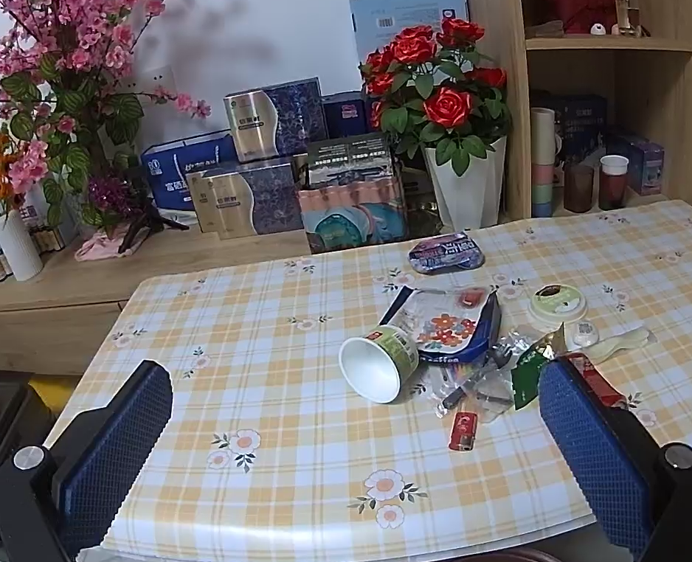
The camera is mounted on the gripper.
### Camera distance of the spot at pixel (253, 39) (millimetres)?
It's 1003 millimetres away.

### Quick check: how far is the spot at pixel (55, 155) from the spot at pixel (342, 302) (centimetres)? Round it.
Roughly 87 centimetres in a straight line.

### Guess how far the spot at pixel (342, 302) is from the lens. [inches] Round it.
Approximately 28 inches.

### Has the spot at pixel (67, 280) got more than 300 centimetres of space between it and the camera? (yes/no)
No

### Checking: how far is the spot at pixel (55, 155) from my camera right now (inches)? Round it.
Its depth is about 39 inches.

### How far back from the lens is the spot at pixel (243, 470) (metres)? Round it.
Roughly 0.46 metres from the viewpoint.

